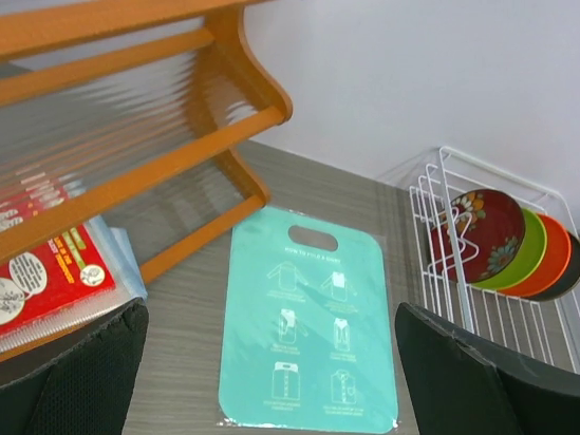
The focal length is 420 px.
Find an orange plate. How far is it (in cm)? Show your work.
Location: (559, 247)
Edge pixels: (524, 297), (560, 224)
Size in pixels = √((560 − 524)² + (297 − 224)²) = 81 px
Physical size ≈ 13.2 cm
Depth = focal length × physical size ÷ size in pixels = 420 × 13.2 ÷ 81 = 68.4 cm
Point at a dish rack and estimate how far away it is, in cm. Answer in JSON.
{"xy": [549, 332], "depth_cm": 76.8}
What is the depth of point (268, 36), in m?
0.499
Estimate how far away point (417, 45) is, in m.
0.508
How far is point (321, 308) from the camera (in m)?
0.576
